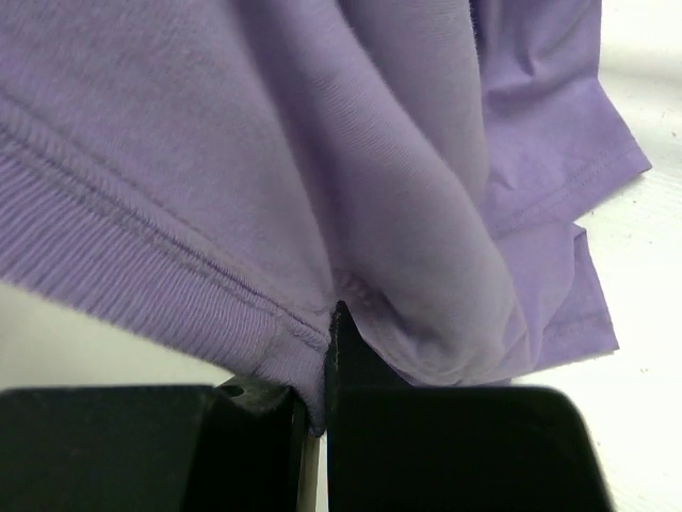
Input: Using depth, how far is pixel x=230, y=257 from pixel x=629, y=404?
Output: Approximately 19.2 cm
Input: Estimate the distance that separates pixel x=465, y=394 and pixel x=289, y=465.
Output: Approximately 3.5 cm
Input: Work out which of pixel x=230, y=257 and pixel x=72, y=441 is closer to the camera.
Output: Pixel x=72, y=441
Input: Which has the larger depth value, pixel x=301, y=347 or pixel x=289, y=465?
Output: Pixel x=301, y=347
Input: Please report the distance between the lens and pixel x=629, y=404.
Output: Approximately 18.3 cm
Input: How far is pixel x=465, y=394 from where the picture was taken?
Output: Approximately 3.3 cm
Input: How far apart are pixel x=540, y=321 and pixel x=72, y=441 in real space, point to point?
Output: Approximately 20.2 cm
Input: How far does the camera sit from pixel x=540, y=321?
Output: Approximately 19.8 cm
